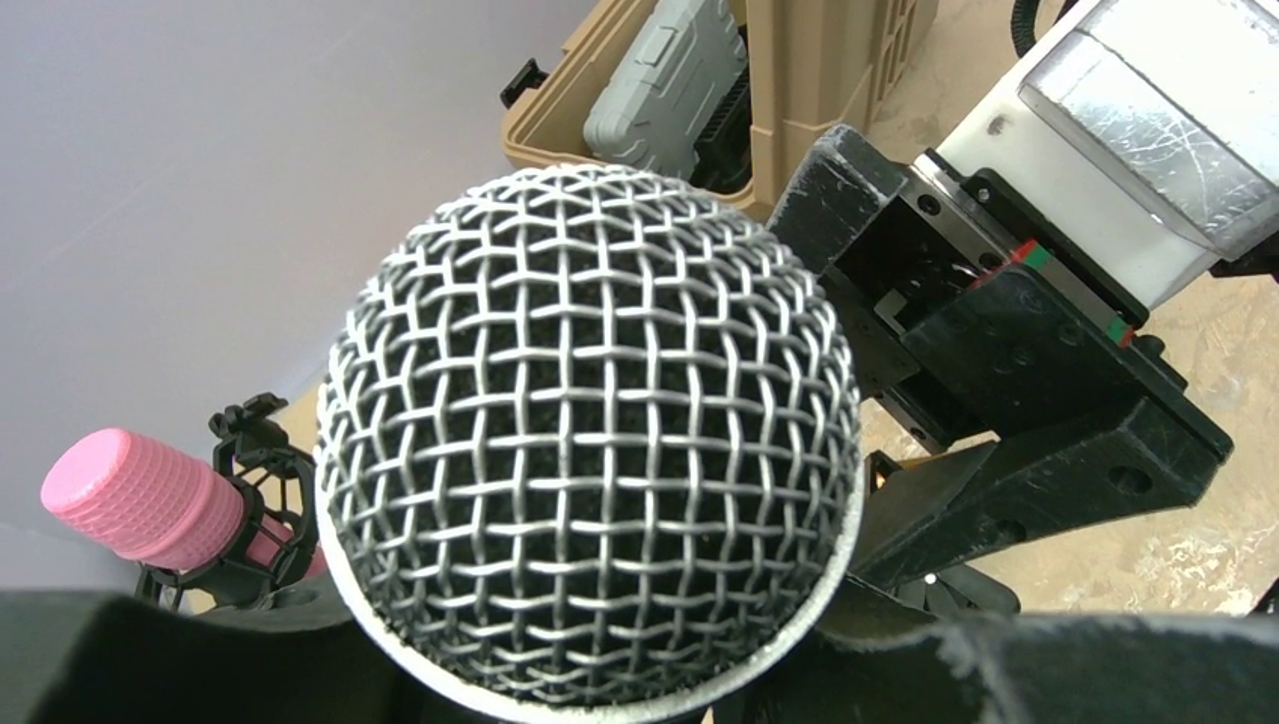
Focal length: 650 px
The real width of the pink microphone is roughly 0.045 metres.
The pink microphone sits 0.242 metres from the camera.
